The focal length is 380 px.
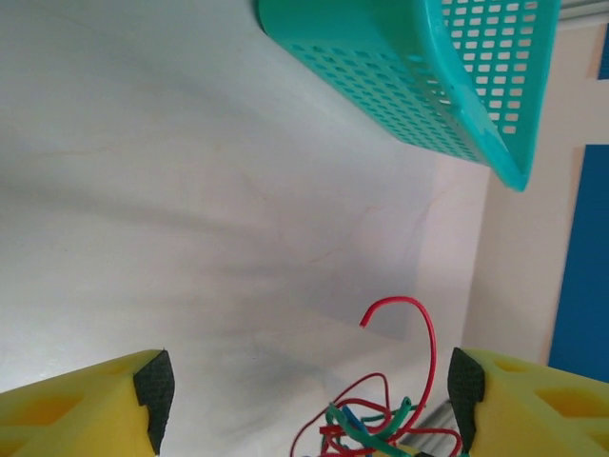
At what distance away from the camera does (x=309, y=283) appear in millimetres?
261

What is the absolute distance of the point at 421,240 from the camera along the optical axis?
420 millimetres

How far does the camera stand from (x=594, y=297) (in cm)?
59.3

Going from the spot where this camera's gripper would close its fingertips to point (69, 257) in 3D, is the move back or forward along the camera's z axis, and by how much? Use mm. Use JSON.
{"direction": "forward", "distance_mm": 44}

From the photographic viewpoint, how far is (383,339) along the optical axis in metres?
0.375

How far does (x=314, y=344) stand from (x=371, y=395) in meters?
0.138

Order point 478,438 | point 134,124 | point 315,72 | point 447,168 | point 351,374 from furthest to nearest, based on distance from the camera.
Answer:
point 447,168 → point 351,374 → point 315,72 → point 134,124 → point 478,438

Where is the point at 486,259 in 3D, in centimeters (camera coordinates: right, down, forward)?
(33.7, 5.8, 69.1)

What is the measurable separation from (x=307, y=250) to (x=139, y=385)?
0.592 feet

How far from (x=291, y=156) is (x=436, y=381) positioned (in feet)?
1.528

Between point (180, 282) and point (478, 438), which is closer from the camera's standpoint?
point (478, 438)

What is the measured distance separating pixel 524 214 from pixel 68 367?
715 mm

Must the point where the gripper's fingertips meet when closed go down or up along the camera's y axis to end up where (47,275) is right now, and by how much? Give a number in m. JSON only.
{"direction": "up", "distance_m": 0.018}

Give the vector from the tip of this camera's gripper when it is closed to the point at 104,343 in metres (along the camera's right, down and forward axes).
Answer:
(-0.084, 0.012, 0.058)

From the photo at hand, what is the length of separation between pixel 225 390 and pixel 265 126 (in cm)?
15.0

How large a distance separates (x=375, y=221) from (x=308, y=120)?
0.124 metres

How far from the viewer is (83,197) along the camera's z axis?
138 millimetres

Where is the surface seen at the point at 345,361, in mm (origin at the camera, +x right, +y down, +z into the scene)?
(35, 114, 319)

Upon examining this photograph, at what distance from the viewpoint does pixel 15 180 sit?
0.398 feet

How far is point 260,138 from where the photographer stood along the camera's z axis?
0.205 meters

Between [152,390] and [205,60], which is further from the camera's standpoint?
[205,60]

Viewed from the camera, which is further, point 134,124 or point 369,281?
point 369,281

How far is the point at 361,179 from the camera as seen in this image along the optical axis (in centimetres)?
29.6

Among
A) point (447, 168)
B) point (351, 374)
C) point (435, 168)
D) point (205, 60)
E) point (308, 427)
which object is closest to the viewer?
point (205, 60)

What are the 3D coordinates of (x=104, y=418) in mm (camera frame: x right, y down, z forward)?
(-35, 33, 65)

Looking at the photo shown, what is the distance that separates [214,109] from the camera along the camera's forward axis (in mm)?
179

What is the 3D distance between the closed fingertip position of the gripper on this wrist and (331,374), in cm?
22.7
